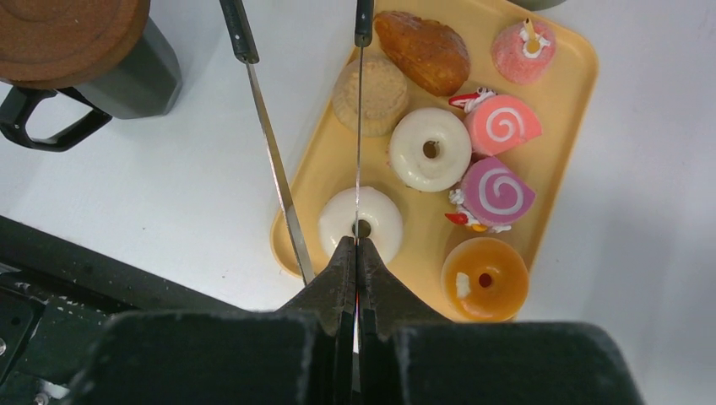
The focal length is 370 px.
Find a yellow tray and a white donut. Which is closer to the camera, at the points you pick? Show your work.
Yellow tray: at (558, 96), depth ≈ 34.7 cm
White donut: at (428, 126), depth ≈ 29.5 cm
Depths: 29.5 < 34.7
Closer to the camera: white donut
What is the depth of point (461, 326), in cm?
3.4
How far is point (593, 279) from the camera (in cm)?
33.4
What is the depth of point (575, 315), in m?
0.330
